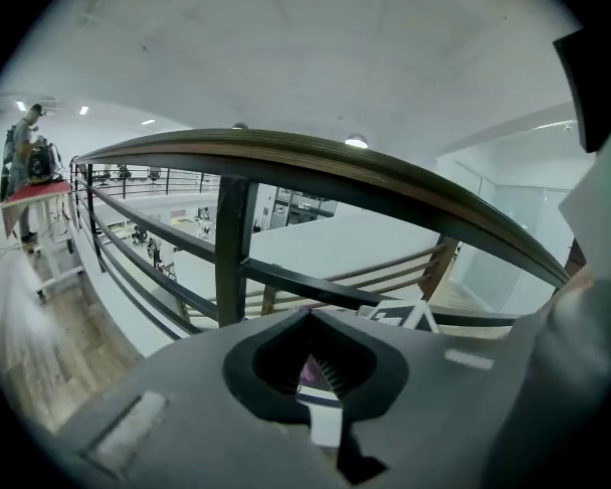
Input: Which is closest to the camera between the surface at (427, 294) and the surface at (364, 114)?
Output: the surface at (427, 294)
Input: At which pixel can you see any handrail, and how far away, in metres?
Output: (315, 164), 0.2 meters
